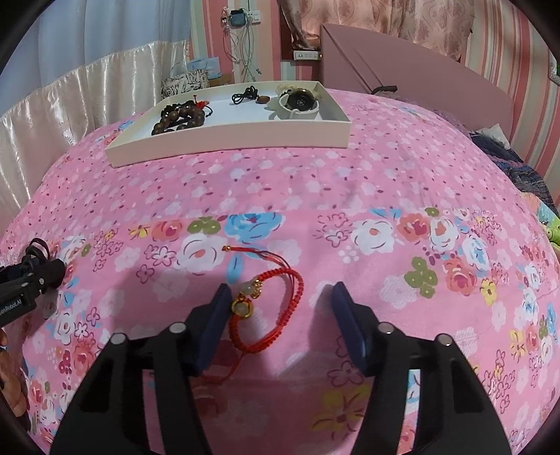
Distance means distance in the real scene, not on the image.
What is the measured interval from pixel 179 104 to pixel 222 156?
276mm

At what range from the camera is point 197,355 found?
6.4 centimetres

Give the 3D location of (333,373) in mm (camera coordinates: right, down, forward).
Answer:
(27, 74, 91)

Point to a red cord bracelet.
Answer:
[277,301]

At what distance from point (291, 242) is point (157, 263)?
0.10 metres

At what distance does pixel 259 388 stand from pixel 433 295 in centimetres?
12.2

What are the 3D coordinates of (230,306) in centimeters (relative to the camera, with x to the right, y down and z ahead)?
(-2.8, 4.2, 11.2)

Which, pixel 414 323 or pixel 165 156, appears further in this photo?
pixel 165 156

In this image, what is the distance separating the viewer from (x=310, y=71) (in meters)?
1.06

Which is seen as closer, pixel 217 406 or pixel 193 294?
pixel 217 406

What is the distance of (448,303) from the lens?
0.11 metres

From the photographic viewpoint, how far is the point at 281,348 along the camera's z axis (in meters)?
0.10

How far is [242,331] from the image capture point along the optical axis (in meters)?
0.11

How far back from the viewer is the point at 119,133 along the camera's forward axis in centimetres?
32.3

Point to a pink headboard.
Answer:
(403, 60)

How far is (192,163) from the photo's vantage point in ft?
0.73

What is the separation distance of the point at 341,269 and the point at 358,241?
2.7cm

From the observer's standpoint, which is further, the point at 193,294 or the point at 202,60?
the point at 202,60

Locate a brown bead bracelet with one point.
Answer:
(179,119)

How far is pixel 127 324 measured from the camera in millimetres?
105

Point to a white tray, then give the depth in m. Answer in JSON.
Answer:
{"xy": [228, 140], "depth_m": 0.227}
